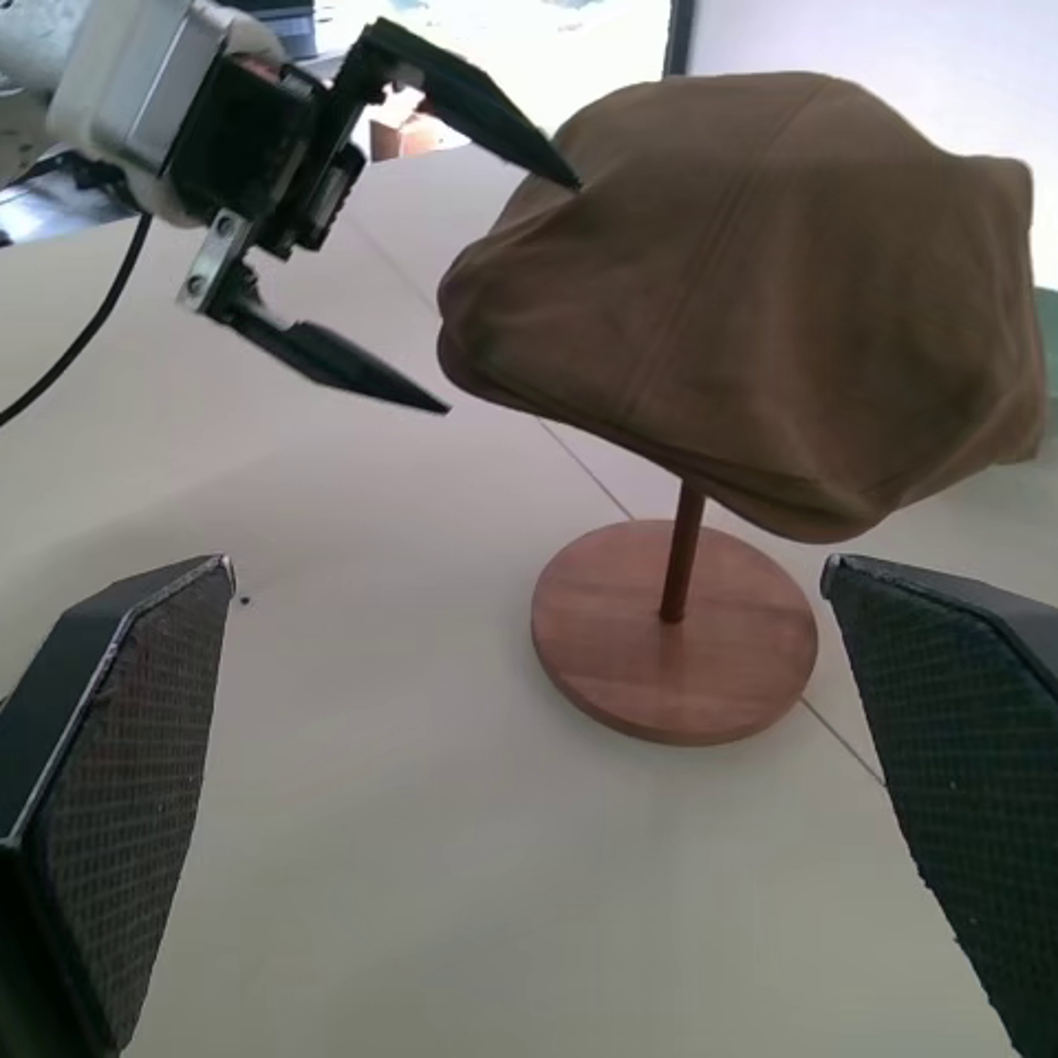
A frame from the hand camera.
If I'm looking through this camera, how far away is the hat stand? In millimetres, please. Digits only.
414

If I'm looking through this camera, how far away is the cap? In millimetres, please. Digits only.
262

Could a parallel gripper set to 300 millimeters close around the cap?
yes

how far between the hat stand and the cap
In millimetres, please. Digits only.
193

